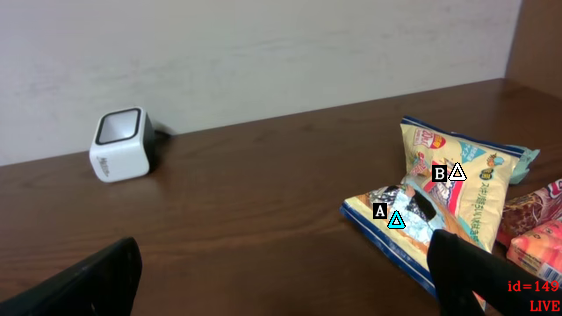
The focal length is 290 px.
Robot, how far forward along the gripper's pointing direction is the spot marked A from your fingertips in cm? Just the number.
13.4
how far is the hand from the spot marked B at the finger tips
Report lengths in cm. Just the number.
30.0
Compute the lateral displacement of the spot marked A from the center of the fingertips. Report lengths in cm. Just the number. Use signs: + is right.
+10.3
